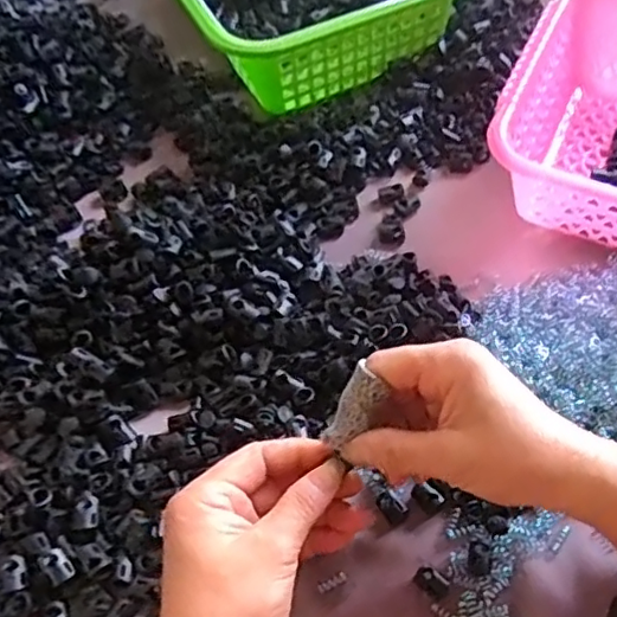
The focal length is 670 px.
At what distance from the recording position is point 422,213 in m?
0.528

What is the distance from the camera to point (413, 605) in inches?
13.65

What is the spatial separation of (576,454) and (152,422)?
0.269 m

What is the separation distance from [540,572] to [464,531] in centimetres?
5.0

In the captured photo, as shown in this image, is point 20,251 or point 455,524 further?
point 20,251

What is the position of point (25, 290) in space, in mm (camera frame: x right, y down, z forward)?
(-174, -3, 499)

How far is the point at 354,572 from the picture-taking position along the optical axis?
368 millimetres

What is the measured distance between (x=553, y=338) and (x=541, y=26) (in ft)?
0.770

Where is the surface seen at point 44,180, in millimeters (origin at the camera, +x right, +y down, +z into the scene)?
(-186, -85, 591)

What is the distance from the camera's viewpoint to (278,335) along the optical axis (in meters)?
0.455

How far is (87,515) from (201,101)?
36.5 centimetres

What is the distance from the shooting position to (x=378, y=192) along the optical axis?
55.0cm

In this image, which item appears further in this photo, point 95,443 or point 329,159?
point 329,159

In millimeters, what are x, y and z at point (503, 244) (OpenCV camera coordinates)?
(149, -46, 503)

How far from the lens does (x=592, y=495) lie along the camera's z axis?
0.289 m

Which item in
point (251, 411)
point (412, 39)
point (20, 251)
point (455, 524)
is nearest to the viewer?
point (455, 524)

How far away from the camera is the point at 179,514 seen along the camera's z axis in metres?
0.314

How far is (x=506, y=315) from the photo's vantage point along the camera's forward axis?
0.442m

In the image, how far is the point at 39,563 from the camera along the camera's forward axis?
1.275 ft

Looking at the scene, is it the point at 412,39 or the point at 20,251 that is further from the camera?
the point at 412,39

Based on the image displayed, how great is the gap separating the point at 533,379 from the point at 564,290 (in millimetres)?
89

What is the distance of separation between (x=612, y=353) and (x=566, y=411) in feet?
0.166

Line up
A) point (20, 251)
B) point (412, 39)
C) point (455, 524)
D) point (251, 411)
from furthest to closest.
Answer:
1. point (412, 39)
2. point (20, 251)
3. point (251, 411)
4. point (455, 524)
